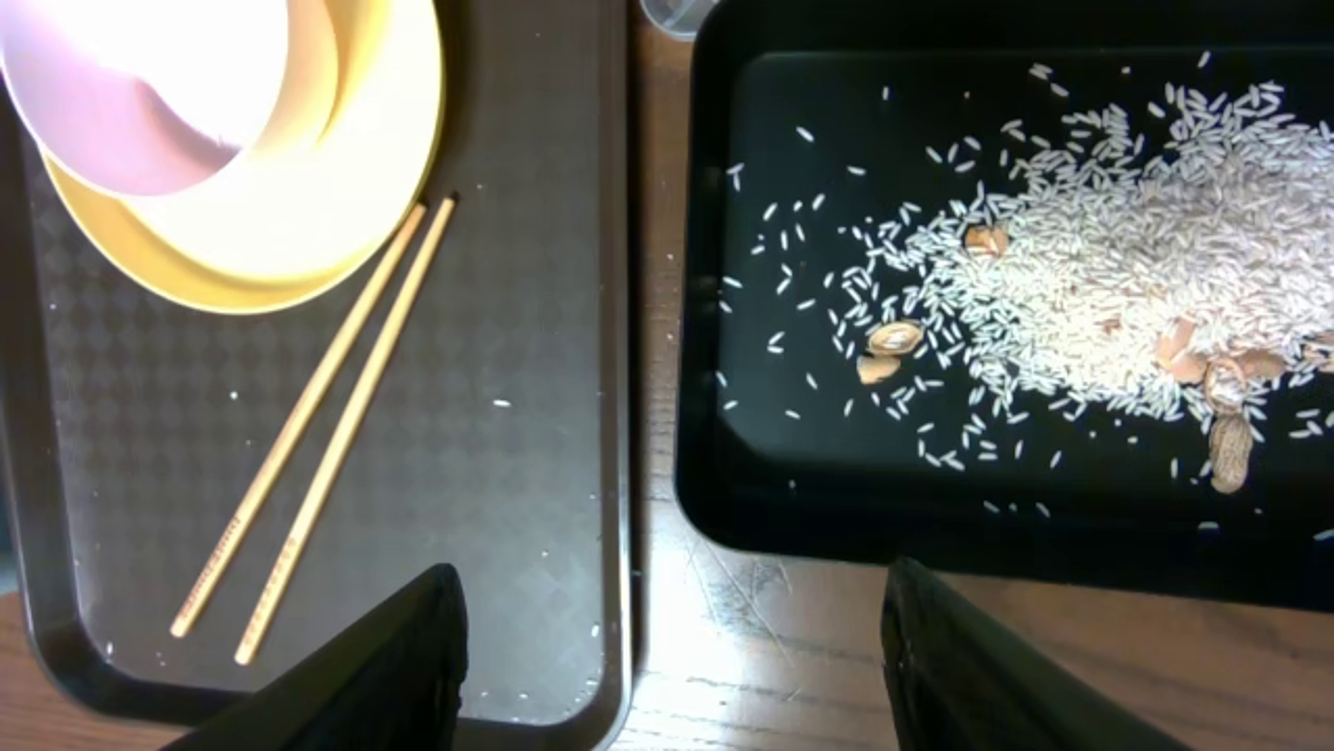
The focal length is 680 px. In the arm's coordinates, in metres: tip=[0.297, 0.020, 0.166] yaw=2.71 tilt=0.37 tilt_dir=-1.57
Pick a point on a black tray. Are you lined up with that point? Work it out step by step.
Black tray: pixel (818, 487)
Spot straight below the gripper: (733, 419)
Offset right in the picture ≈ 0.033 m
Offset up in the picture ≈ -0.027 m
Picture right, in the arm's axes = (cos(yaw), sin(yaw)) = (cos(2.71), sin(2.71)) = (-0.908, 0.418)
Picture up, in the arm's axes = (-sin(yaw), cos(yaw)) = (-0.418, -0.908)
Move = offset right × picture right + offset up × picture up = 0.033 × (-0.908, 0.418) + (-0.027) × (-0.418, -0.908) = (-0.019, 0.038) m
Target = tip + move = (0.297, 0.020) + (-0.019, 0.038) = (0.278, 0.058) m
Length of the move = √((-0.019)² + 0.038²) = 0.042 m
Lined up (within 0.02 m)? 0.042 ≥ 0.02, so no
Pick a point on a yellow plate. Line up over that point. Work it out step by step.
Yellow plate: pixel (344, 201)
Spot straight below the gripper: (733, 419)
Offset right in the picture ≈ -0.161 m
Offset up in the picture ≈ 0.087 m
Picture right, in the arm's axes = (cos(yaw), sin(yaw)) = (cos(2.71), sin(2.71)) = (-0.908, 0.418)
Picture up, in the arm's axes = (-sin(yaw), cos(yaw)) = (-0.418, -0.908)
Move = offset right × picture right + offset up × picture up = -0.161 × (-0.908, 0.418) + 0.087 × (-0.418, -0.908) = (0.110, -0.146) m
Target = tip + move = (0.297, 0.020) + (0.110, -0.146) = (0.407, -0.126) m
Length of the move = √(0.110² + (-0.146)²) = 0.183 m
Lined up to begin with (within 0.02 m)? 0.183 ≥ 0.02, so no
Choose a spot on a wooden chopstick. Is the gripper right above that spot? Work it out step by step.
Wooden chopstick: pixel (359, 313)
Spot straight below the gripper: (733, 419)
Offset right in the picture ≈ -0.159 m
Offset up in the picture ≈ 0.040 m
Picture right, in the arm's axes = (cos(yaw), sin(yaw)) = (cos(2.71), sin(2.71)) = (-0.908, 0.418)
Picture up, in the arm's axes = (-sin(yaw), cos(yaw)) = (-0.418, -0.908)
Move = offset right × picture right + offset up × picture up = -0.159 × (-0.908, 0.418) + 0.040 × (-0.418, -0.908) = (0.128, -0.103) m
Target = tip + move = (0.297, 0.020) + (0.128, -0.103) = (0.425, -0.083) m
Length of the move = √(0.128² + (-0.103)²) = 0.164 m
Lined up (within 0.02 m)? 0.164 ≥ 0.02, so no
